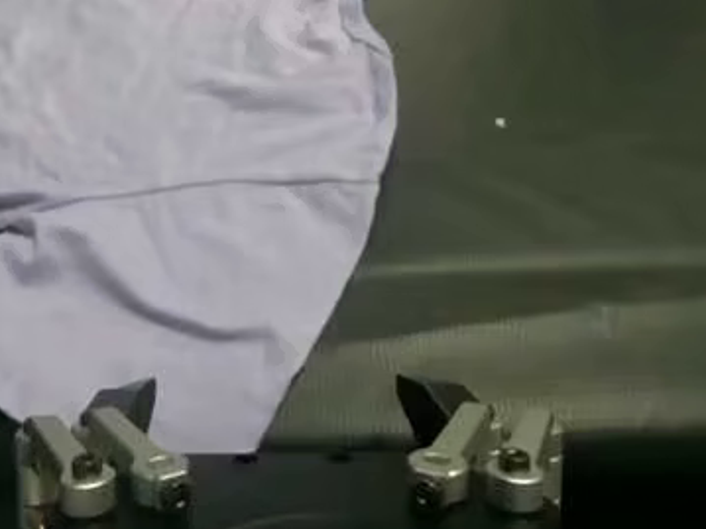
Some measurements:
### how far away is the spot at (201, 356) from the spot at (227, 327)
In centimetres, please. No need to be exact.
2 centimeters

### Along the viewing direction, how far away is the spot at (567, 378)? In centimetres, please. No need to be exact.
26 centimeters

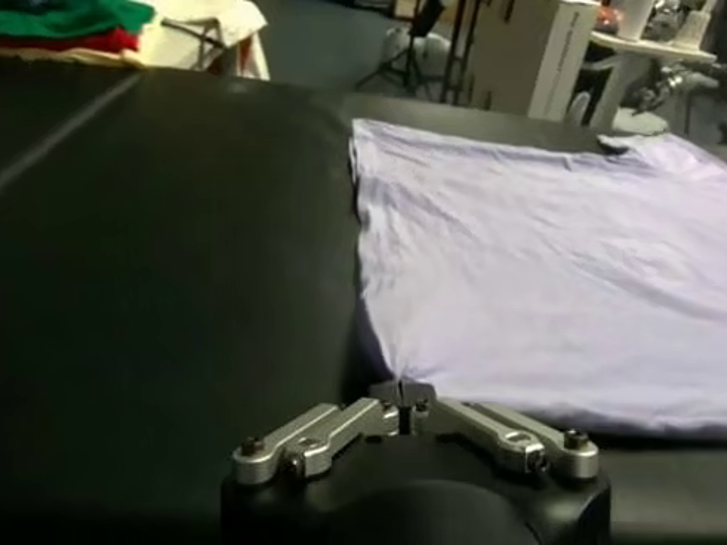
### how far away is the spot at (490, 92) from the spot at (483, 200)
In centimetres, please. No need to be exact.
144 centimeters

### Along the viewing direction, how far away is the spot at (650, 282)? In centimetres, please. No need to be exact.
38 centimeters

